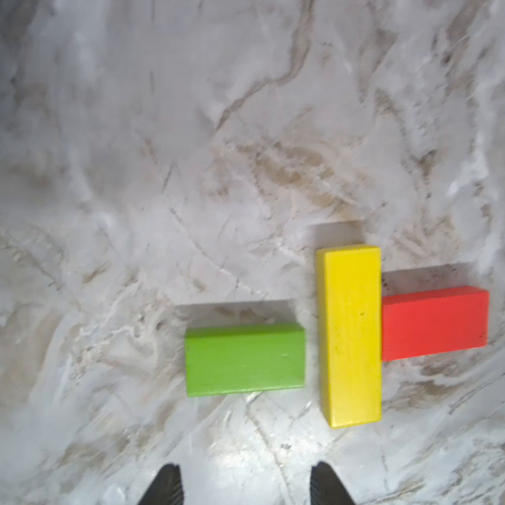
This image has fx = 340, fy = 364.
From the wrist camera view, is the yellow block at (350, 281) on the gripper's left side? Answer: no
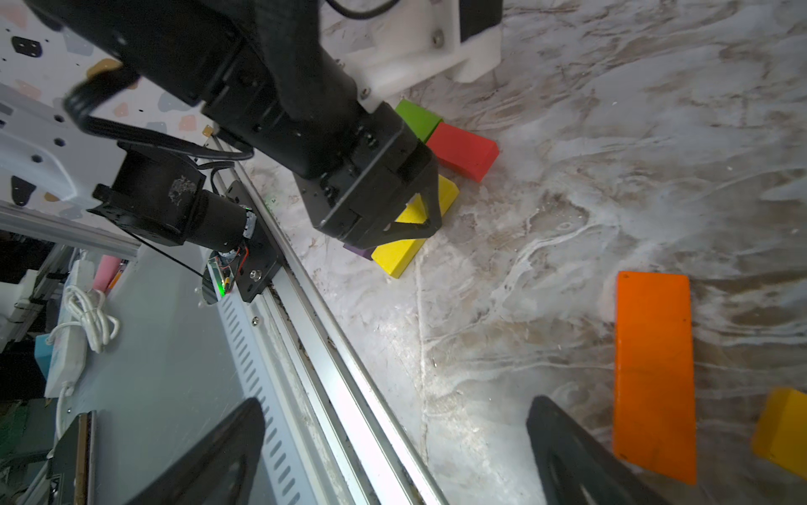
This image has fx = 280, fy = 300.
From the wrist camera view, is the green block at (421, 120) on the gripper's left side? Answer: no
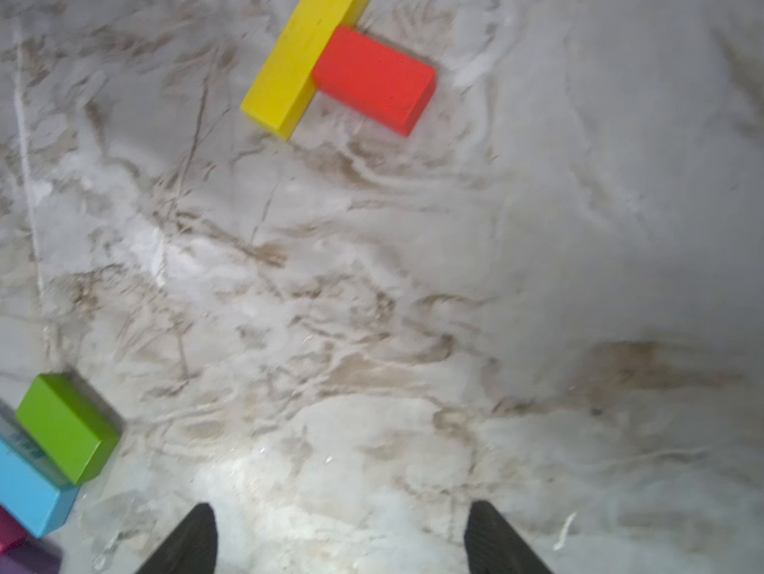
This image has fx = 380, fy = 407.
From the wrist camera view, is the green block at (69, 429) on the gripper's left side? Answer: yes
